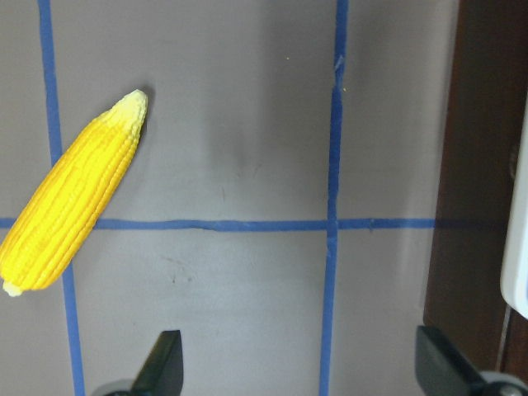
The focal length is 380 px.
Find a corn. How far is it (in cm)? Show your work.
Pixel: (52, 227)
Edge pixels: (8, 293), (142, 92)
Span in the image = √((142 - 8)² + (293 - 92)²) = 242 px
True span ≈ 19.2 cm
Distance from the camera = focal length × true span / span in the image = 380 × 19.2 / 242 = 30.1 cm
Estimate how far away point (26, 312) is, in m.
0.343
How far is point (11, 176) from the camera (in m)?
0.316
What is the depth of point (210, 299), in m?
0.352
